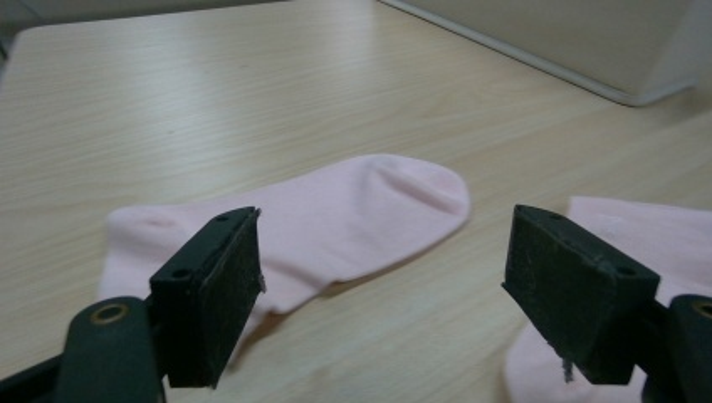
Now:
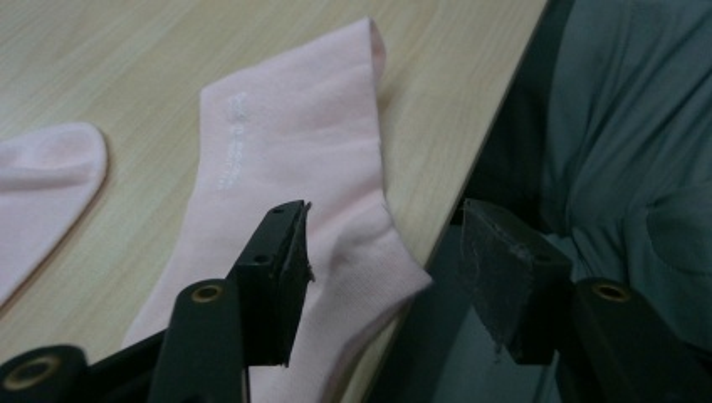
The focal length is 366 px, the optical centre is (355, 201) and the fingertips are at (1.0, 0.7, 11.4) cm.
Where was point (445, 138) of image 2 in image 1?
out of view
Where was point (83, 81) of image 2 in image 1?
[445, 141]
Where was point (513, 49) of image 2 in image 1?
out of view
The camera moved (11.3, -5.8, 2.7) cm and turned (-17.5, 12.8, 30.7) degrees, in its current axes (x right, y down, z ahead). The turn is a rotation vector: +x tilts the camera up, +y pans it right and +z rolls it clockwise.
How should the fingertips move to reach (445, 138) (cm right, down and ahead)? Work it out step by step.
In image 1: out of view, so can't triangulate
Depth by eye ≈ 15.2 cm
Right of the camera = (x − centre x) × depth ÷ focal length = (445 − 355) × 15.2 ÷ 366 = 3.7 cm
Down from the camera = (y − centre y) × depth ÷ focal length = (138 − 201) × 15.2 ÷ 366 = -2.6 cm
Offset = (right, down, depth) − fingertips = (3.7, -2.6, 15.2) − (1.0, 0.7, 11.4) = (2.7, -3.3, 3.8) cm
Between the fingers? no
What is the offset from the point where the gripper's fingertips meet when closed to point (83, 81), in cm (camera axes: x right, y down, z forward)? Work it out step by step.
In image 1: (445, 141)
Lens distortion: small
With the camera's turn undone = (445, 141) rotated by (17.5, -12.8, -30.7) degrees = (292, 3)
Shift in x = 292 − 83 = 209 px
Pixels from centre = 292 − 355 = -63 px
Depth = (focal length × move right − pixels from centre × move ahead) ÷ shift = (366 × 11.3 − (-63) × 2.7) ÷ 209 = (4135.8 − (-170.1)) ÷ 209 = 4305.9 ÷ 209 = 20.6 cm
Right of the camera ≈ -15.6 cm
Down from the camera ≈ -6.9 cm
Offset = (right, down, depth) − fingertips = (-15.6, -6.9, 20.6) − (1.0, 0.7, 11.4) = (-16.6, -7.6, 9.2) cm
Between the fingers? no
